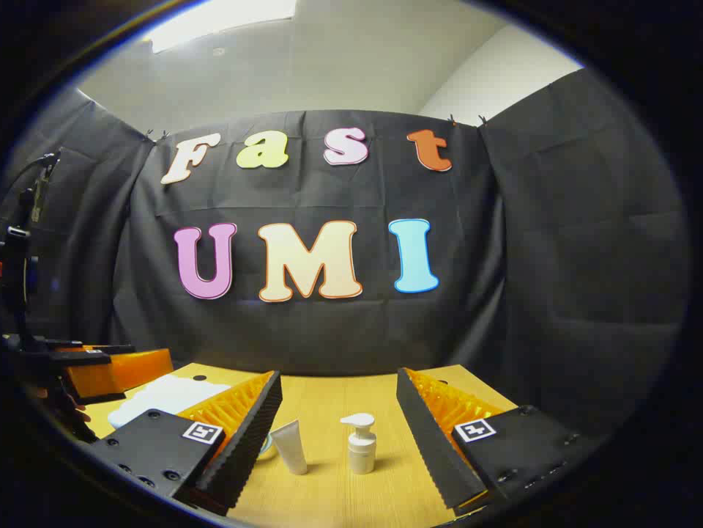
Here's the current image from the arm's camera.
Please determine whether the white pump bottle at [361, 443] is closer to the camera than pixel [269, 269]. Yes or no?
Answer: Yes
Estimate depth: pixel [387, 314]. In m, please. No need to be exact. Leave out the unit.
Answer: 0.84
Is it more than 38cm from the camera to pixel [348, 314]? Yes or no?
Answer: Yes
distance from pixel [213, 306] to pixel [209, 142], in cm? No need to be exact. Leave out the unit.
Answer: 92
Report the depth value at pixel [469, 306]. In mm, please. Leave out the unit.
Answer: 882
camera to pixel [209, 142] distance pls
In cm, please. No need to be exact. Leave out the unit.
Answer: 88
